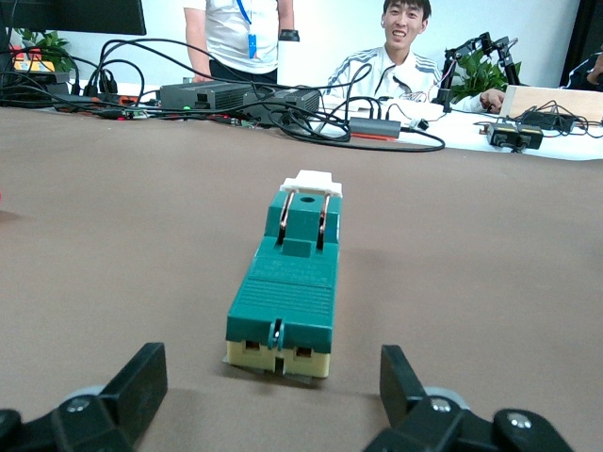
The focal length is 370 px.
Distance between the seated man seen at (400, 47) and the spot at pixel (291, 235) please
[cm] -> 175.1
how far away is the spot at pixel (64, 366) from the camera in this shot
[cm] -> 15.3
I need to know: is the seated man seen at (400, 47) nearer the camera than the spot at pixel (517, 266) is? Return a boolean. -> false
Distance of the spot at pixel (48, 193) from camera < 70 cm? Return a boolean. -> true
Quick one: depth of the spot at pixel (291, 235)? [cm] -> 20.2
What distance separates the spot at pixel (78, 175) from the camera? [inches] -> 14.7
